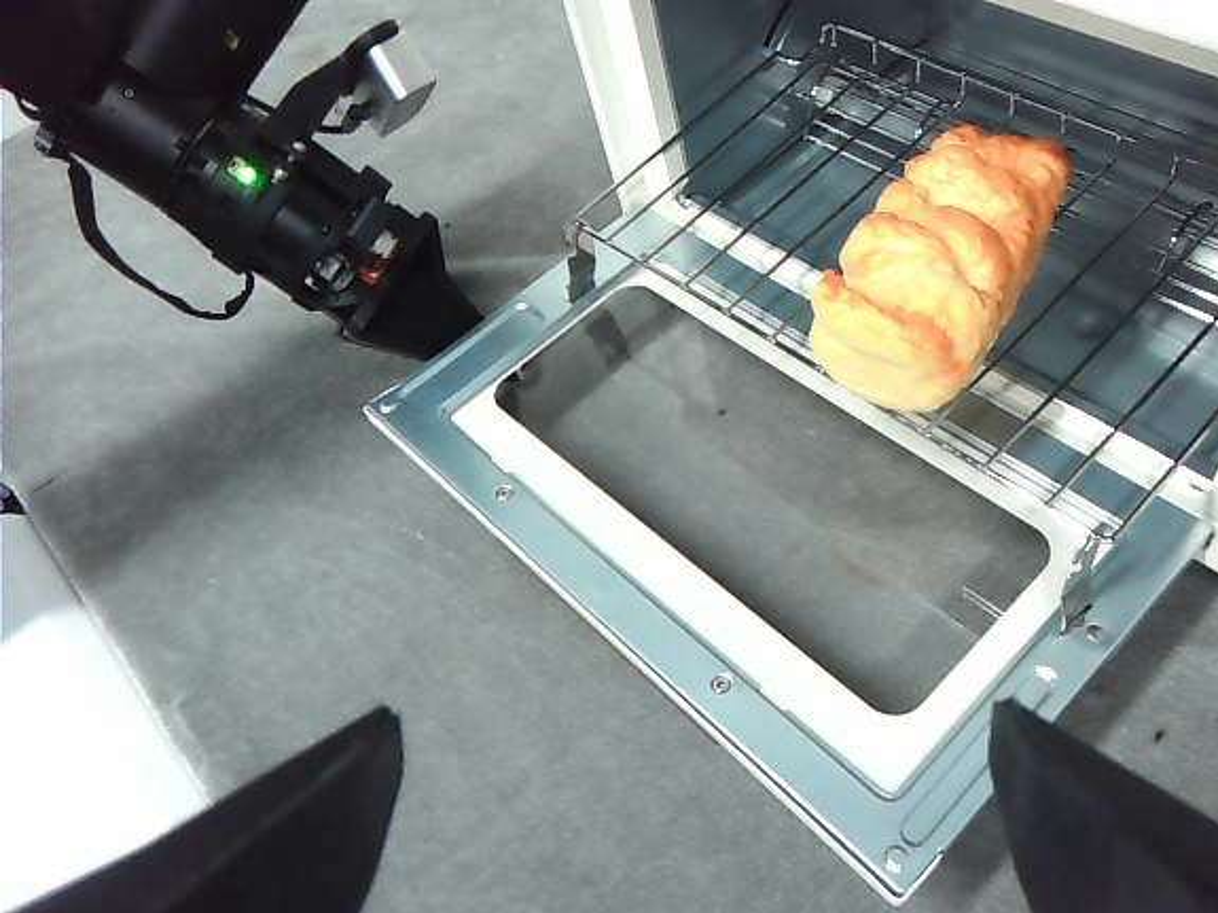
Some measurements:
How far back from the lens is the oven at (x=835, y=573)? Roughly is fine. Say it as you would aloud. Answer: fifteen inches
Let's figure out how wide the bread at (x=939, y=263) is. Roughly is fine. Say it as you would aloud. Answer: two inches
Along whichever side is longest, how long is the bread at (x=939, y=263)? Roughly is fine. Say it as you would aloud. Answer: four inches
